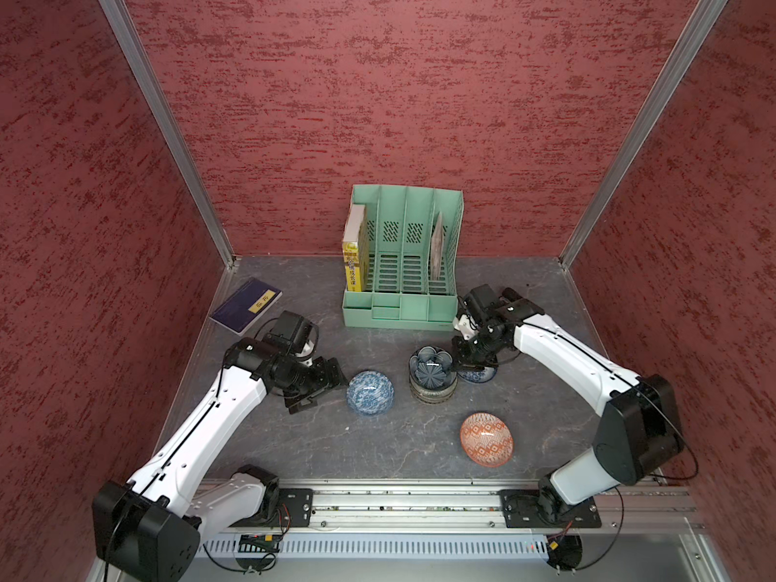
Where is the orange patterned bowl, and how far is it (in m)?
(485, 437), 0.842 m
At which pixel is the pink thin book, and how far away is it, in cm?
(437, 237), 102.7 cm
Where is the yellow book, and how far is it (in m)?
(355, 238), 0.908 m
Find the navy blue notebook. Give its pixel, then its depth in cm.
(243, 306), 109.2 cm
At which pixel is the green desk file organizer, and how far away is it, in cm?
(413, 232), 118.2 cm
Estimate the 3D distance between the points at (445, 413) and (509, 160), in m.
0.709
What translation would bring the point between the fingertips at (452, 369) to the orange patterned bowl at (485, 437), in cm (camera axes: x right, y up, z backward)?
7.9, -16.4, 0.1
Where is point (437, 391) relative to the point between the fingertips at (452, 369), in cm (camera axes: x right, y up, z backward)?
-4.0, -4.5, 2.7
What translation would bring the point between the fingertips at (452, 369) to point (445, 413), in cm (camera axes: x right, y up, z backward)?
-0.7, -12.3, -5.0
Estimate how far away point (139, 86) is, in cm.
81.1
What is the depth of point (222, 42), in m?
0.767
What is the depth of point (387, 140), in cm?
93.8
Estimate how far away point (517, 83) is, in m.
0.828
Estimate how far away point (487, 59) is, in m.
0.791
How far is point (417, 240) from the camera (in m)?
1.208
